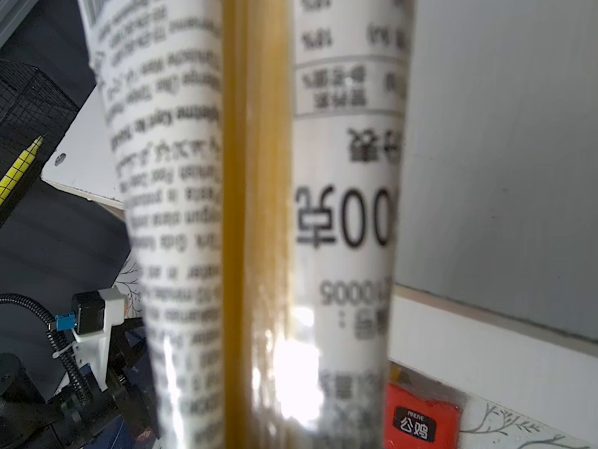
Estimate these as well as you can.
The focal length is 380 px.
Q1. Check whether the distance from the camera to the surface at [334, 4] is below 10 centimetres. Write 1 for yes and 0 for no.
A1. 1

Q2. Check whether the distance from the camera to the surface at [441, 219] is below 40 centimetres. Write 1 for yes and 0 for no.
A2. 1

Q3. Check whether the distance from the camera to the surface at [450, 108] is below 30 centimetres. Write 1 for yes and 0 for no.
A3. 1

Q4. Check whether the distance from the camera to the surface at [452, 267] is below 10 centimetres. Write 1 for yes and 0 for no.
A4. 0

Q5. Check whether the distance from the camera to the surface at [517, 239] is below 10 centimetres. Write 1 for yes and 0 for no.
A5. 0

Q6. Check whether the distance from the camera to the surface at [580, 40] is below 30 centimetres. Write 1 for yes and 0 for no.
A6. 1

